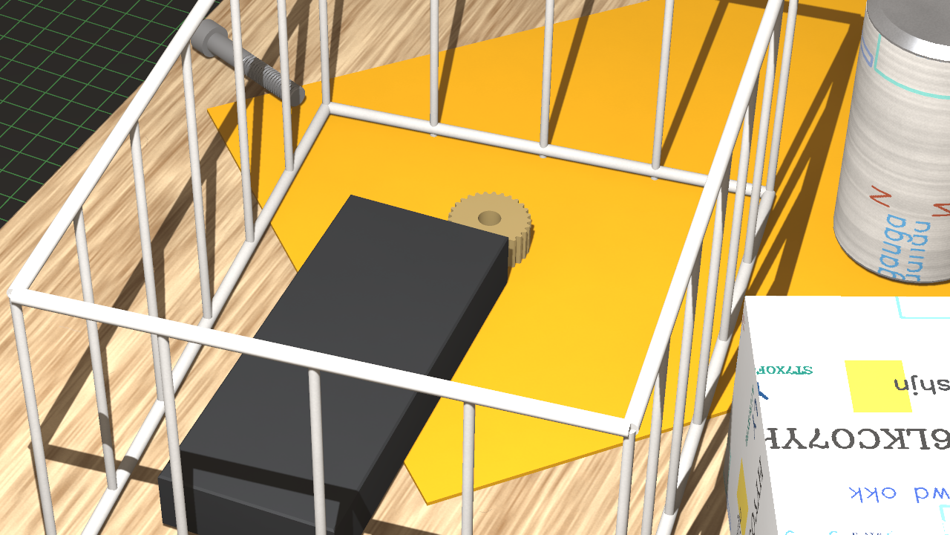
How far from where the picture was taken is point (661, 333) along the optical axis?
740 millimetres

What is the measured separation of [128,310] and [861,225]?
30.4 cm

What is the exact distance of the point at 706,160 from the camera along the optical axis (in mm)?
1041

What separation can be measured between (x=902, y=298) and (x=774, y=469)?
10.0cm

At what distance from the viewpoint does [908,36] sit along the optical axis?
0.91 m

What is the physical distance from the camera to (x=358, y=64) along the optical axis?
3.586 feet

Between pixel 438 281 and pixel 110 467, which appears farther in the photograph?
pixel 438 281

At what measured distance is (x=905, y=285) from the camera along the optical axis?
981 mm

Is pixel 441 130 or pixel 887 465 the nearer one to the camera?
pixel 887 465

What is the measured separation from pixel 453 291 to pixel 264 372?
0.282ft

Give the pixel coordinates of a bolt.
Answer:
(254, 67)

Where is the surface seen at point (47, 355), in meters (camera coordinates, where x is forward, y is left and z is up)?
(0.945, 0.172, -0.035)

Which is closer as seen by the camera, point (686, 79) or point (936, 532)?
point (936, 532)

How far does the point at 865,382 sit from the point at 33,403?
282 millimetres

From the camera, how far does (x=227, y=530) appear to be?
0.86 m

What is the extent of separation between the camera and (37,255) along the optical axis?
30.04 inches

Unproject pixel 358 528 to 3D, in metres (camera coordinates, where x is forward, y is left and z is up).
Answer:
(0.867, 0.043, -0.096)

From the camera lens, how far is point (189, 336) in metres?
0.74
